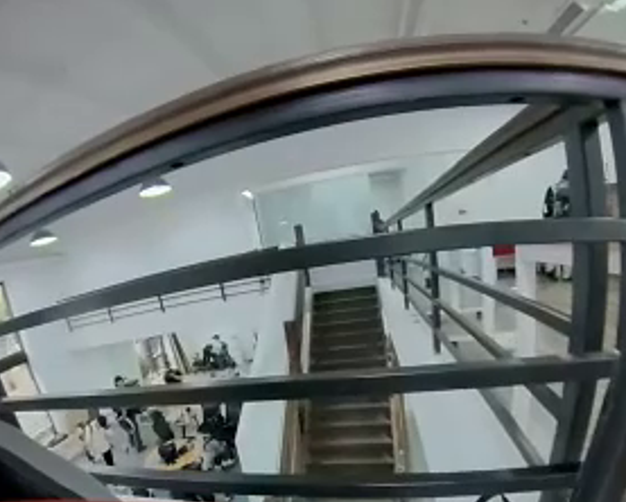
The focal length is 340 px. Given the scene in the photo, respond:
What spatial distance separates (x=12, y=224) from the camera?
50.6 cm

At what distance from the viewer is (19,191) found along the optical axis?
49.3cm

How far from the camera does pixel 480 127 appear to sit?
6.245 m

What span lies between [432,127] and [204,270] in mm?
6750

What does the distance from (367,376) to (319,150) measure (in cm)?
663.6

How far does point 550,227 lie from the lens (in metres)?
0.413

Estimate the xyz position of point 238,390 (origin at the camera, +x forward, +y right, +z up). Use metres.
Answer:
(0.472, -0.110, -0.204)

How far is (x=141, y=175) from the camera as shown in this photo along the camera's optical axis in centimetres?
48.3

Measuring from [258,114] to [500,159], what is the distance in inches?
28.85

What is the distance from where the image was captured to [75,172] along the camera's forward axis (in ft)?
1.544

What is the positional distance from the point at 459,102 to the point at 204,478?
0.702 m

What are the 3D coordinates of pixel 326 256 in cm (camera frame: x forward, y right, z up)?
(45.1, 1.7, -0.7)

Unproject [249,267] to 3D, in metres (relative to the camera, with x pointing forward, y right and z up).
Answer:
(0.466, -0.085, -0.021)

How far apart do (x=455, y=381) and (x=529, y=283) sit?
0.924m

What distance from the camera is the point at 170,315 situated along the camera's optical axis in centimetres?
702.2

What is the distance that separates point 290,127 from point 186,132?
133 millimetres

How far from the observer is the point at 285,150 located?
22.226 feet

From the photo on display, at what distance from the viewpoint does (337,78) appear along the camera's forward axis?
0.424m
